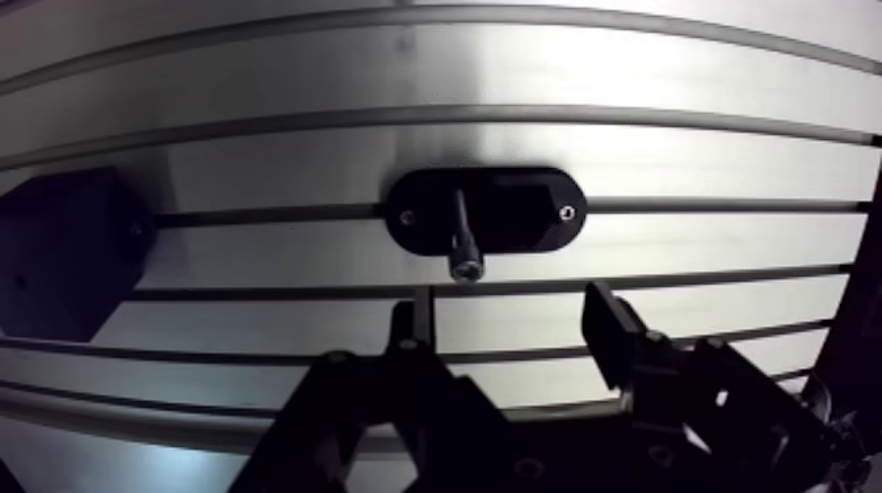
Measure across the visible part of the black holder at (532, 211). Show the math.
True size ≈ 10.3 cm
Opposite edges: (386, 226), (585, 220)
Size in the image = √((585 - 386)² + (226 - 220)²) = 199 px
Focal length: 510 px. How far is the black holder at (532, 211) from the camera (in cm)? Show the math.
Depth = focal length · true size / size in the image = 510 · 10.3 / 199 = 26.4 cm
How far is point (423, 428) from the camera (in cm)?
10.6
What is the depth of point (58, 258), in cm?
19.9
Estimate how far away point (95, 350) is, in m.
0.317
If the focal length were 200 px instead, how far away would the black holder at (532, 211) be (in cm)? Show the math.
Depth = focal length · true size / size in the image = 200 · 10.3 / 199 = 10.4 cm
